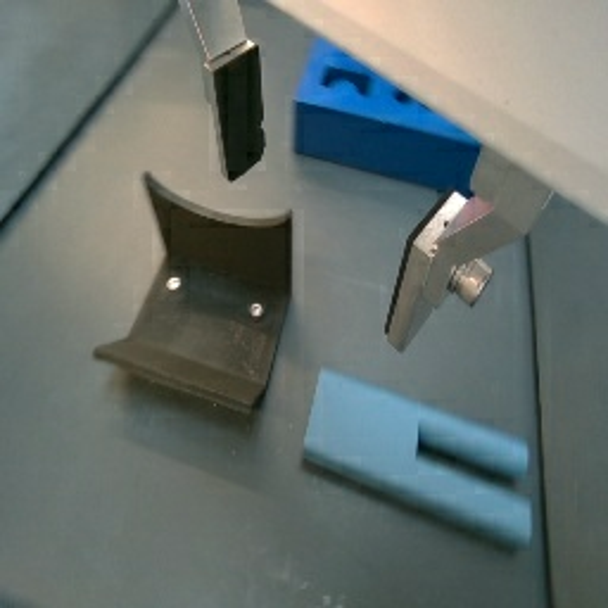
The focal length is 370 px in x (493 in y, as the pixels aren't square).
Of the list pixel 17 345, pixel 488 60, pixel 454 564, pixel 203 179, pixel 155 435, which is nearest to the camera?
pixel 488 60

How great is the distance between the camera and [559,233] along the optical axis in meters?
0.33

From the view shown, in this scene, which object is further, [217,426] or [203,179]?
[203,179]

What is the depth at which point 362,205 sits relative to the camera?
380 mm

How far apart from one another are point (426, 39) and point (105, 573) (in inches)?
10.87

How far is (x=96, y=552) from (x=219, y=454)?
0.09 meters

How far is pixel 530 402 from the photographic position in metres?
0.29

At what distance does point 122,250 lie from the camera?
1.148ft

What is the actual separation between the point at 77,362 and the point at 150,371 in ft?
0.29

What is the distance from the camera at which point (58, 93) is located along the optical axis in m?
0.41

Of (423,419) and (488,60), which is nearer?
(488,60)

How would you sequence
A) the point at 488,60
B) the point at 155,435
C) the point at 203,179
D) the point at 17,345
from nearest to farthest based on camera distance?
1. the point at 488,60
2. the point at 155,435
3. the point at 17,345
4. the point at 203,179

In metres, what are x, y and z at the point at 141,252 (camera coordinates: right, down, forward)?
(-0.147, -0.036, 0.349)

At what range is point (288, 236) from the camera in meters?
0.28

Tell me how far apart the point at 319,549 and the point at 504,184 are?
8.42 inches

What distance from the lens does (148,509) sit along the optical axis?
25.1 cm

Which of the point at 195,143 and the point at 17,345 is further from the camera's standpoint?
the point at 195,143

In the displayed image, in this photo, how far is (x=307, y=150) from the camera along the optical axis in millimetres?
407

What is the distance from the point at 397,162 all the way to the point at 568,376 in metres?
0.21

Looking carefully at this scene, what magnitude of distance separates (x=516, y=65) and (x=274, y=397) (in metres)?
0.25

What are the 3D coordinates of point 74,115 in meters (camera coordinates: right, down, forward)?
(-0.255, -0.163, 0.422)

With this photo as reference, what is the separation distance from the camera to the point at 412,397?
0.29m

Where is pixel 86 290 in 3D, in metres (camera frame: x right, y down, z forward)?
(-0.188, -0.009, 0.329)
